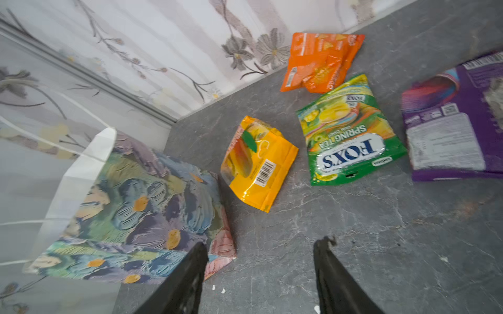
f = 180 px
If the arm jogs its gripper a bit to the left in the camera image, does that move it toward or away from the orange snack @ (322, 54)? away from
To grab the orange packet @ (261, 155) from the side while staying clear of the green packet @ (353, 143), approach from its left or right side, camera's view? left
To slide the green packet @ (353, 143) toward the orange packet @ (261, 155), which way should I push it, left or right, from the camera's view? left
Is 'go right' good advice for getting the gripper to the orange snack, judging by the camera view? yes
